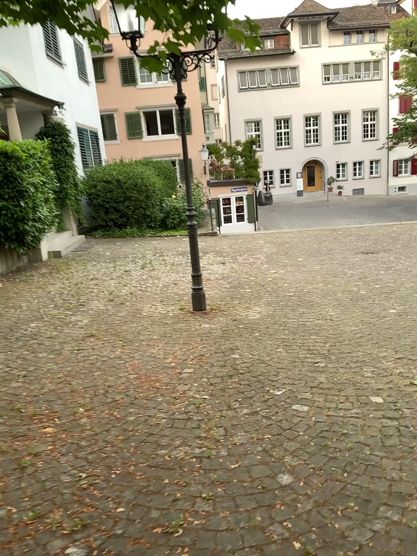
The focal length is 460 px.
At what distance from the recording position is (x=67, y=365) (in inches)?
166

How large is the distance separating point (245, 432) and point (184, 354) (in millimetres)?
1534

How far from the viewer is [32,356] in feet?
14.8

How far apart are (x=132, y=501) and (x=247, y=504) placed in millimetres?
570

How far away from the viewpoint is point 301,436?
2773mm

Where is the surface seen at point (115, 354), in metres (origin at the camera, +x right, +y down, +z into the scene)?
(-0.90, 0.74, 4.42)

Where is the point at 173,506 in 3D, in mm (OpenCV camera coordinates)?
(-172, 1113, 2244)

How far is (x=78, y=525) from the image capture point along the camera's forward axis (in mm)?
2156

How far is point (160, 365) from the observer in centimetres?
409

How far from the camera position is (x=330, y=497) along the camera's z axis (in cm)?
223

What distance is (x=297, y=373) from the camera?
3725 mm

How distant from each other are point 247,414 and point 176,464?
69 centimetres

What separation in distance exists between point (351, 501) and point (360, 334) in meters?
2.56

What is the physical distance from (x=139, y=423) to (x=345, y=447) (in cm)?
132

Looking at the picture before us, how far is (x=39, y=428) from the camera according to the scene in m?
3.11

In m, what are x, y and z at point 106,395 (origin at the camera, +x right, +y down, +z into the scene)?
(-0.79, 0.91, 3.54)

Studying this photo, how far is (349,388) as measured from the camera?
3.38m
